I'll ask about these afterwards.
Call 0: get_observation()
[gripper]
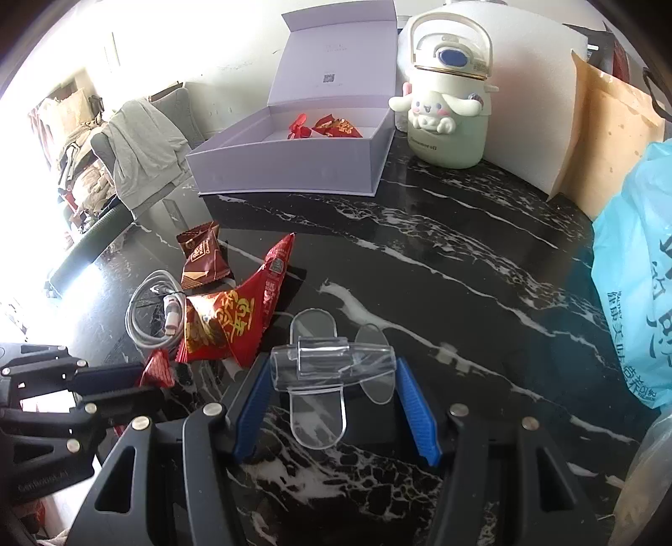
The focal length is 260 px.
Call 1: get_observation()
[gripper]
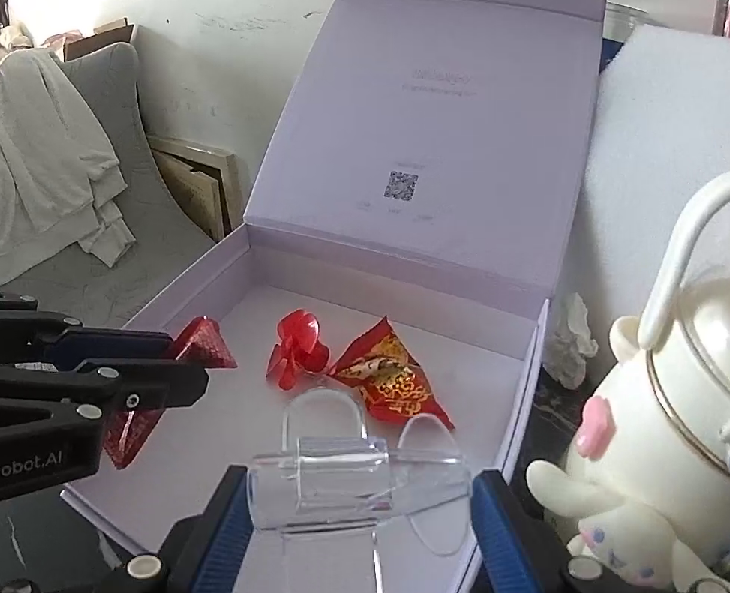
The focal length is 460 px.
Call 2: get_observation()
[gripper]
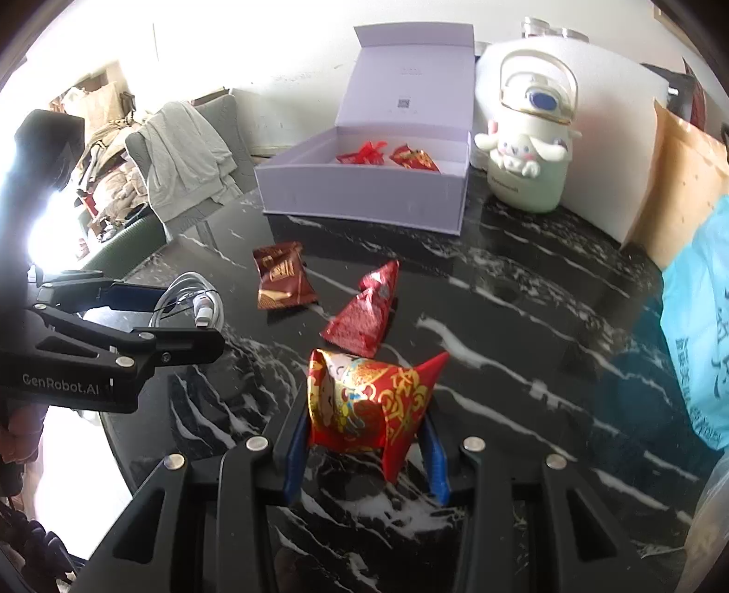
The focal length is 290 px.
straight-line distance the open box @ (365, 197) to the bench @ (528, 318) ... 18.0 cm.
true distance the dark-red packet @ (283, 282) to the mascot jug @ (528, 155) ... 25.6 cm.
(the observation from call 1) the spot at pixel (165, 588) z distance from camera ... 6.6 cm.
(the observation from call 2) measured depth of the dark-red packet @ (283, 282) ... 20.8 cm.
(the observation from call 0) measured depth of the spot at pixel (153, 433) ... 5.9 cm.
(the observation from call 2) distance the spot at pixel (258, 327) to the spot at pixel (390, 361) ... 9.6 cm.
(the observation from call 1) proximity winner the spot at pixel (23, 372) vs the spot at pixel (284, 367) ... The spot at pixel (23, 372).
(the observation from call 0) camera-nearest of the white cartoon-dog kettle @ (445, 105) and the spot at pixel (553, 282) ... The spot at pixel (553, 282).
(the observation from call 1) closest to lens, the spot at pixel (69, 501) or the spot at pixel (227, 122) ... The spot at pixel (69, 501).
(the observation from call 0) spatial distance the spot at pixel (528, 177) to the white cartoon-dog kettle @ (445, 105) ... 14.6 cm.
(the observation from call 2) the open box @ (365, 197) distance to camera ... 26.4 cm.
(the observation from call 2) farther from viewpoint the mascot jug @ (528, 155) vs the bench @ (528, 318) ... The mascot jug.
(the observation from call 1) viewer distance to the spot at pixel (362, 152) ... 31.2 cm.
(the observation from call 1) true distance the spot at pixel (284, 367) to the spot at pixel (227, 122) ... 69.8 cm.
